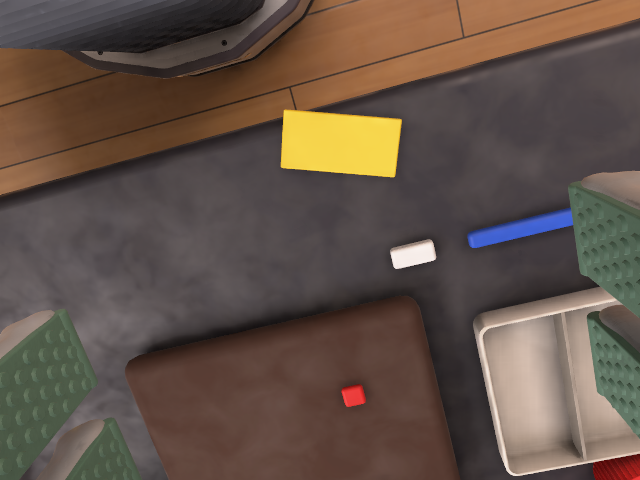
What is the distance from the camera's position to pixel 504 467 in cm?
51.2

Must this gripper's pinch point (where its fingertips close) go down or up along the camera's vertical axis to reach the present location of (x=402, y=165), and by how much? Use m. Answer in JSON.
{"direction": "up", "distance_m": 0.083}

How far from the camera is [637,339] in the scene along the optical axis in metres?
0.11

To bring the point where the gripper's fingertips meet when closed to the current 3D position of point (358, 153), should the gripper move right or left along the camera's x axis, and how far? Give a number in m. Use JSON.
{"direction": "right", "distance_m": 0.027}

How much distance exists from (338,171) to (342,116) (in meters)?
0.04

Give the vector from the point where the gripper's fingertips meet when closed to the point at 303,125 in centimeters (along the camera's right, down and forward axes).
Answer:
(-1.6, -11.2, 29.4)

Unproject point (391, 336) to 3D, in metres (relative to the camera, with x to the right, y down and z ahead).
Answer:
(0.058, 0.078, 0.444)

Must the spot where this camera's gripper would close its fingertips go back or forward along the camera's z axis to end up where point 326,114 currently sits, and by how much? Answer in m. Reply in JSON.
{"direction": "forward", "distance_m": 0.290}

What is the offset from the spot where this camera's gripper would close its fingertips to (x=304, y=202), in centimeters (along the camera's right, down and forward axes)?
(-1.5, -5.5, 31.5)

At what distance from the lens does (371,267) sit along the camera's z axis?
456 mm

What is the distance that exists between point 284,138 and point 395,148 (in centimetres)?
8.6

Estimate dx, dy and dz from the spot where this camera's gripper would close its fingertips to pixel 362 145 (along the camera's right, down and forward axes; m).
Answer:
(0.030, -0.097, 0.296)

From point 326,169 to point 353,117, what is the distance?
4.5 centimetres

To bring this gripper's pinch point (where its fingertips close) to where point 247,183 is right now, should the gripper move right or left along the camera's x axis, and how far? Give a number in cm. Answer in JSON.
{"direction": "left", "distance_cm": 6.1}

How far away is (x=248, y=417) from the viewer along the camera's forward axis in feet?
1.55

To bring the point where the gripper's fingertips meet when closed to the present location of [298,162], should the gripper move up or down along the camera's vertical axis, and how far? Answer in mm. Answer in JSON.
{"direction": "up", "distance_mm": 85}

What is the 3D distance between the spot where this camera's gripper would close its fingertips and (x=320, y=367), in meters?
0.34

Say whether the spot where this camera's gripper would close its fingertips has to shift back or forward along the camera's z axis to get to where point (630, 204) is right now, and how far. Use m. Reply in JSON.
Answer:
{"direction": "back", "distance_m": 0.034}

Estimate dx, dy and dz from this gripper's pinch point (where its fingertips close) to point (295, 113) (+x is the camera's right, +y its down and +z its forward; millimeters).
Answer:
(-22, -121, 291)

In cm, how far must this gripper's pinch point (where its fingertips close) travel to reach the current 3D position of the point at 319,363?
33.7
